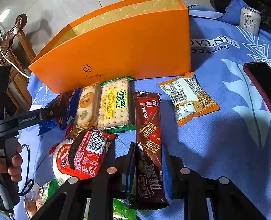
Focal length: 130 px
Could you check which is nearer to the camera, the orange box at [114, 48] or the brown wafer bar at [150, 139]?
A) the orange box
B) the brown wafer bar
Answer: B
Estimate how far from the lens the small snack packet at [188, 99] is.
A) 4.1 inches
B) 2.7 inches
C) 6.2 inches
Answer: C
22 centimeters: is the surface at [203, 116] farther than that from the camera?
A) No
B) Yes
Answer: A
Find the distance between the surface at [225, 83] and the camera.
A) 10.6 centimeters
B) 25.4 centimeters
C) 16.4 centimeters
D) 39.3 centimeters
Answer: C
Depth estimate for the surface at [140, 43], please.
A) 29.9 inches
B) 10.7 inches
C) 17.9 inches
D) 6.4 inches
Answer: D
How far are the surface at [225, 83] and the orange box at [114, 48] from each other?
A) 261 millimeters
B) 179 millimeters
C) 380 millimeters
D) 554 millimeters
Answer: B
